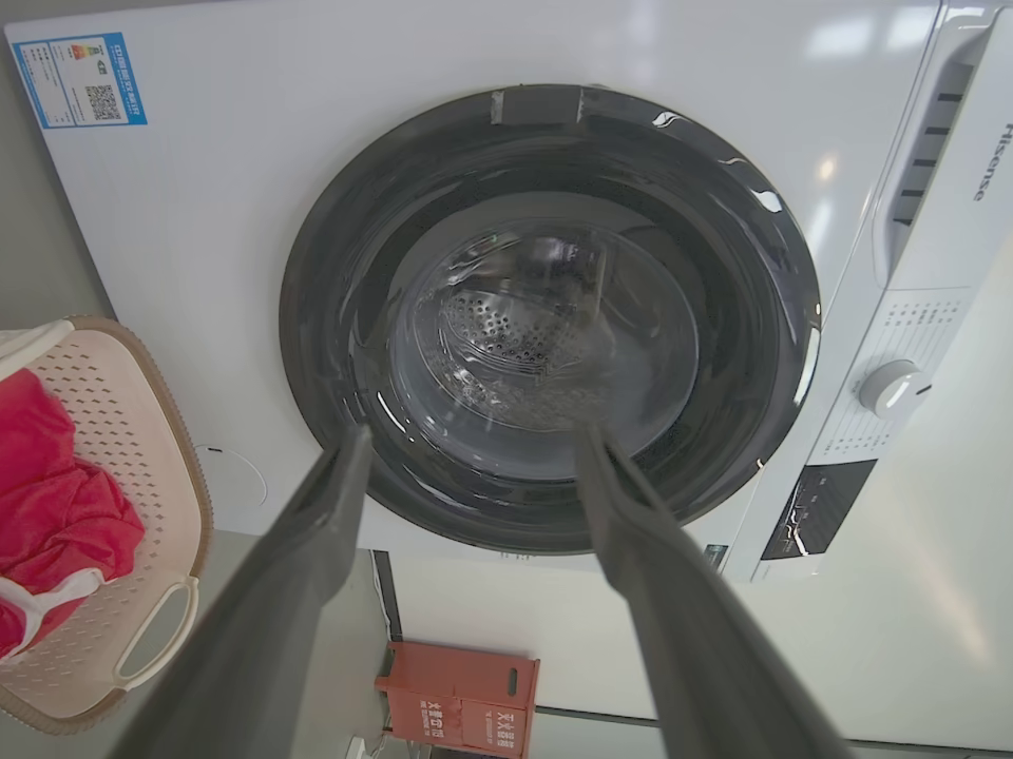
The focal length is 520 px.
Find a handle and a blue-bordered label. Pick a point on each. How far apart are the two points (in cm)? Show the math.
Handle: pixel (127, 681), depth ≈ 44.6 cm
Blue-bordered label: pixel (75, 66), depth ≈ 43.0 cm
Gap across the image ≈ 54.1 cm
Depth gap = 44.6 - 43.0 = 1.6 cm
Distance = √(gap across the image² + depth gap²) = √(54.1² + 1.6²) = 54.1 cm
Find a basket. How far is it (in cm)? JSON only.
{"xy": [61, 683], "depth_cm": 43.0}
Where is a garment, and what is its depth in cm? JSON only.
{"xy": [14, 520], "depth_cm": 43.1}
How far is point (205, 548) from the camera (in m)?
0.552
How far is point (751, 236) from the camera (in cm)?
44.4
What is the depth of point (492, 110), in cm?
40.9
